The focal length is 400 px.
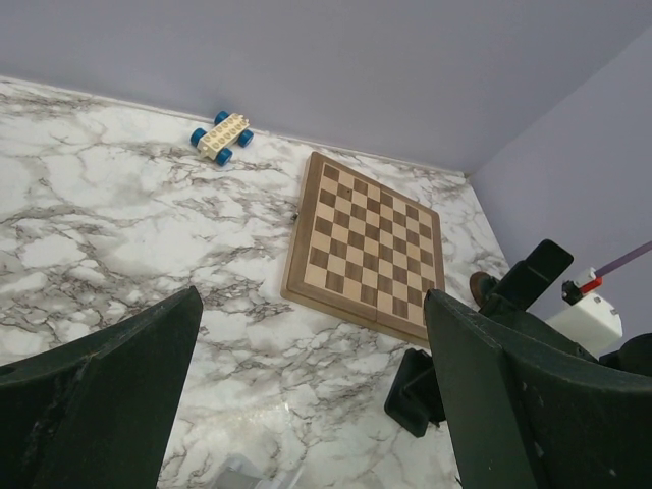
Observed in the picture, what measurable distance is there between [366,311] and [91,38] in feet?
1.685

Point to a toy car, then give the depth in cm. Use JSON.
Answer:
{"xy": [220, 138], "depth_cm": 60.5}

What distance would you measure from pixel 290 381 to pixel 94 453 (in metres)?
0.434

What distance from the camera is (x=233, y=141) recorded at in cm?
62.8

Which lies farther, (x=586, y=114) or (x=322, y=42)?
(x=586, y=114)

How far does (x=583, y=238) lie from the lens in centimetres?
78.8

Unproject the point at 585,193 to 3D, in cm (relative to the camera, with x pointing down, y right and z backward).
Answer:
(-11.2, 51.1, -78.7)

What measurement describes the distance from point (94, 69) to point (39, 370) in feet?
1.966

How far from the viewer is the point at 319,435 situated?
1.585 feet

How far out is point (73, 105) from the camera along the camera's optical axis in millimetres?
541

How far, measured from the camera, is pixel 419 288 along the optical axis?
0.662 m

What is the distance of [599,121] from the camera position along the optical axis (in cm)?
77.0

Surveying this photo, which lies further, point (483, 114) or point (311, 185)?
point (483, 114)

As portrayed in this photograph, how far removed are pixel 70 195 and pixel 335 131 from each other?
45.7cm

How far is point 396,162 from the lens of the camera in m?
0.865

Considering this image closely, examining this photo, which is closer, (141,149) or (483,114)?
(141,149)

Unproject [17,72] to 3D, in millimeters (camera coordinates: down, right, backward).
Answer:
(-233, -411, -522)

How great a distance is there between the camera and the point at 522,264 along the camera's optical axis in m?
0.698
